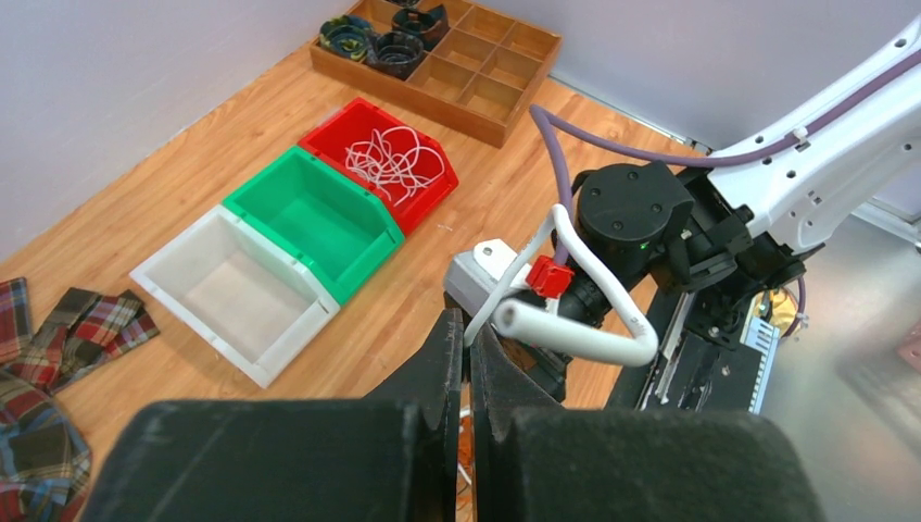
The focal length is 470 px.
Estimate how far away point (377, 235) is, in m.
0.616
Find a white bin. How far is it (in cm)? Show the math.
Position in the image: (225, 280)
Edges: (176, 237), (304, 345)
Size in pixels = √((304 - 176)² + (345 - 237)²) = 167 px
Real size ≈ 18.5 cm
Distance from the camera = focal length · real size / size in pixels = 470 · 18.5 / 167 = 52.1 cm
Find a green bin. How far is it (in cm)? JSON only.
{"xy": [308, 209], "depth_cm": 64.2}
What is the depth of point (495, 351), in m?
0.109
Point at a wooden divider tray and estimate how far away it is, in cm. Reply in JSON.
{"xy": [471, 86], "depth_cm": 75.5}
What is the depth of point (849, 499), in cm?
52.6
